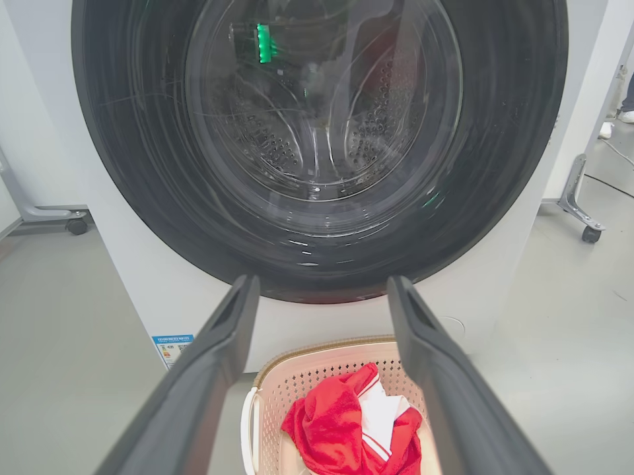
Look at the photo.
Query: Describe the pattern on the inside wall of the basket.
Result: The basket's inside wall is covered with rows of small dots or holes.
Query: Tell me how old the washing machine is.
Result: I can't tell the washing machine's age from this photo.
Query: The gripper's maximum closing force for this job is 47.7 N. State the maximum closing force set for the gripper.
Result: The maximum closing force is 47.7 N.
Query: Depth to pixel (546, 373), please.
Result: Roughly 0.526 m.
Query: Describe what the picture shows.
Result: Two gripper fingers reach toward a white front-loading washing machine with a dark round door, with a light pink basket holding red and white fabric on the floor in front of it.
Query: What's the depth to the door at (316, 131)?
Result: Its depth is about 0.352 m.
